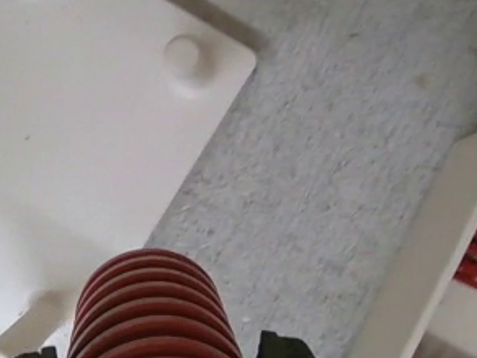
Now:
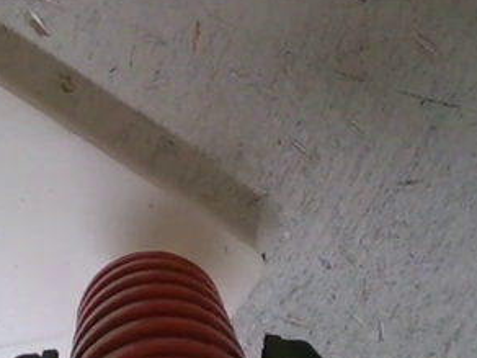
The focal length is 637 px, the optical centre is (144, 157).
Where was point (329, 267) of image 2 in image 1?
[306, 89]
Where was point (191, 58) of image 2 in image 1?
out of view
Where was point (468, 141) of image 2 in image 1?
[388, 9]
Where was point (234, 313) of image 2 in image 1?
[249, 116]
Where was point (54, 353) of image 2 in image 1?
on the gripper
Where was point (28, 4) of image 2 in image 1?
out of view
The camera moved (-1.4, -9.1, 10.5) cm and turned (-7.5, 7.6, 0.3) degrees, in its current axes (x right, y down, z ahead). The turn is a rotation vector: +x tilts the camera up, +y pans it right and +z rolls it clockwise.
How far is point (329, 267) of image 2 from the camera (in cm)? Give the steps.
Same point in image 1: (306, 89)
Lens distortion: small
With the camera's turn undone = (306, 89) rotated by (7.5, -7.6, -0.3) degrees = (220, 5)
Disparity in y = 5 - 267 = -262 px
Pixels from centre = 5 - 157 = -152 px
Depth = (focal length * move down - pixels from centre * move ahead) / disparity = (637 * (-9.1) - (-152) * 10.5) / (-262) = (-5796.7 - (-1596)) / (-262) = -4200.7 / (-262) = 16.0 cm
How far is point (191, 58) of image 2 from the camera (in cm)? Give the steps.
Same point in image 1: out of view, so can't triangulate
Depth by eye: about 14.9 cm
